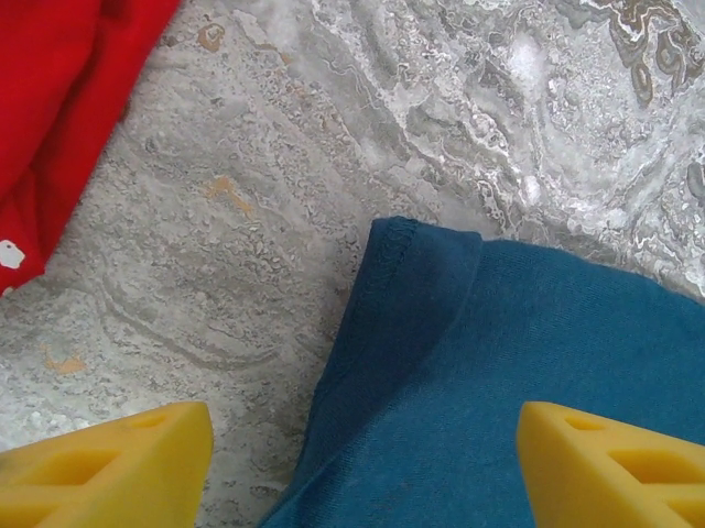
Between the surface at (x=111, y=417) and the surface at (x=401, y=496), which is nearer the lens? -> The surface at (x=111, y=417) is nearer the lens.
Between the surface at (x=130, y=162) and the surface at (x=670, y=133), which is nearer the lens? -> The surface at (x=130, y=162) is nearer the lens.
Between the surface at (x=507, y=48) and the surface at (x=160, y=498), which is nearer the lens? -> The surface at (x=160, y=498) is nearer the lens.
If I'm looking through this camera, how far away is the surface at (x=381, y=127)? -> It's roughly 14.2 centimetres from the lens.
